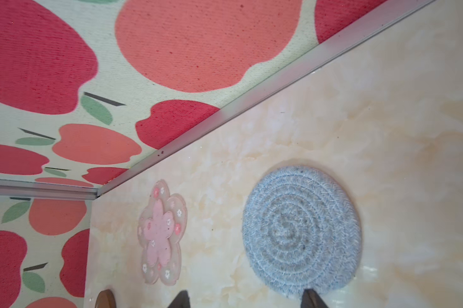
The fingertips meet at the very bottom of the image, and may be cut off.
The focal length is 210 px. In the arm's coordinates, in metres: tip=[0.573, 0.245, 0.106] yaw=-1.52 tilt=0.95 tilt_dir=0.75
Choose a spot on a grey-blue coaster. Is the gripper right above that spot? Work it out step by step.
Grey-blue coaster: pixel (301, 231)
Spot straight below the gripper: (322, 271)
Error right in the picture ≈ -0.016 m
Error up in the picture ≈ 0.028 m
Picture right, in the arm's axes = (cos(yaw), sin(yaw)) = (cos(-1.52), sin(-1.52)) = (0.051, -0.999)
Picture up, in the arm's axes = (-sin(yaw), cos(yaw)) = (0.999, 0.051)
Move = error right × picture right + error up × picture up = -0.016 × (0.051, -0.999) + 0.028 × (0.999, 0.051) = (0.027, 0.017) m
Target = tip + move = (0.573, 0.245) + (0.027, 0.017) = (0.600, 0.262) m
Length of the move = √(0.027² + 0.017²) = 0.032 m
Lined up (within 0.02 m)? 0.032 ≥ 0.02, so no
